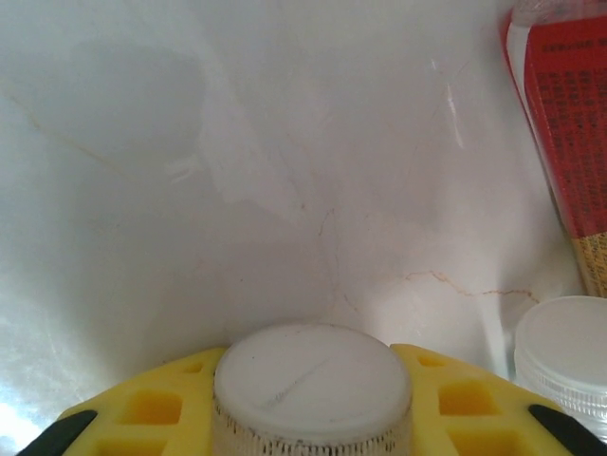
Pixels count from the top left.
How far from the camera would you say the white-capped bottle @ column 313, row 375 is? Report lengths in centimeters. Answer: 6.8 cm.
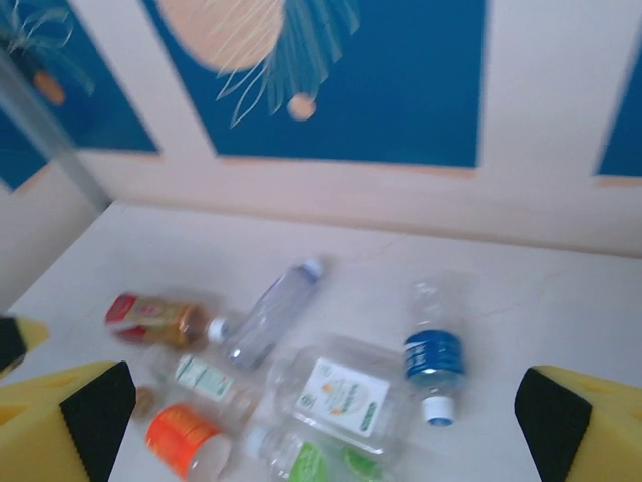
How far from the camera would you say the flat white-labelled bottle @ column 341, row 393 is? Report lengths in centimeters. Answer: 42.1 cm.
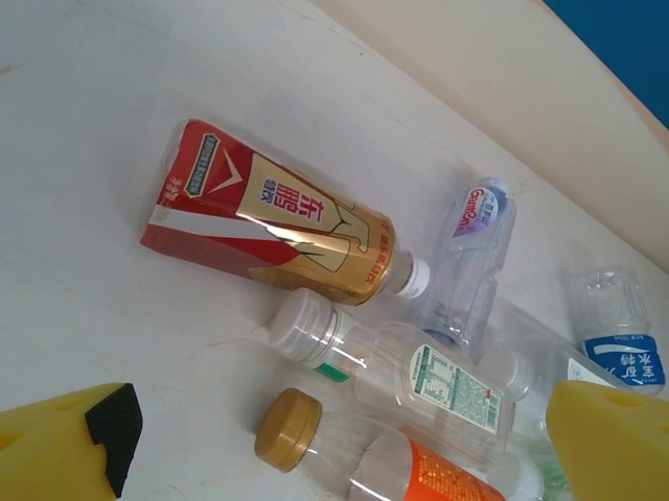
How far from the camera would you say the copper-red bottle @ column 273, row 223 is? Report lengths in centimeters. Answer: 21.2 cm.
